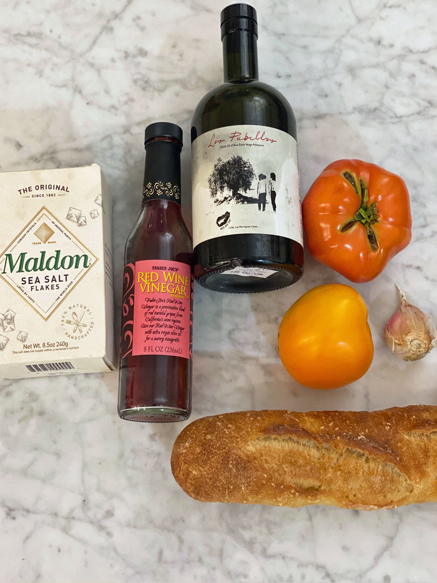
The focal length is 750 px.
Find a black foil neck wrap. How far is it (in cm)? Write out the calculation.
Position in the image: (162, 170)
Endpoints: (161, 200), (163, 137)
Apparent span = √((163 − 161)² + (200 − 137)²) = 63 px
True span ≈ 4.5 cm
Distance from the camera = focal length × true span ÷ apparent span = 750 × 4.5 ÷ 63 = 53.6 cm
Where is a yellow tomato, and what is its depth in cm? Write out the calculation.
Position in the image: (327, 337)
Endpoints: (316, 388), (337, 284)
Apparent span = √((337 − 316)² + (388 − 284)²) = 106 px
True span ≈ 7.6 cm
Distance from the camera = focal length × true span ÷ apparent span = 750 × 7.6 ÷ 106 = 53.8 cm
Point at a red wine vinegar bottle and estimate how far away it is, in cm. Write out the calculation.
Position in the image: (158, 292)
Endpoints: (153, 420), (162, 122)
Apparent span = √((162 − 153)² + (420 − 122)²) = 298 px
True span ≈ 21.2 cm
Distance from the camera = focal length × true span ÷ apparent span = 750 × 21.2 ÷ 298 = 53.4 cm
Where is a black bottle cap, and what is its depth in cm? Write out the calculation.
Position in the image: (163, 131)
Endpoints: (144, 131), (181, 131)
Apparent span = 181 − 144 = 37 px
True span ≈ 2.7 cm
Distance from the camera = focal length × true span ÷ apparent span = 750 × 2.7 ÷ 37 = 54.7 cm
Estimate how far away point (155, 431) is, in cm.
56.5
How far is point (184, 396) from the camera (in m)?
0.531
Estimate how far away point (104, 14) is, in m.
0.622
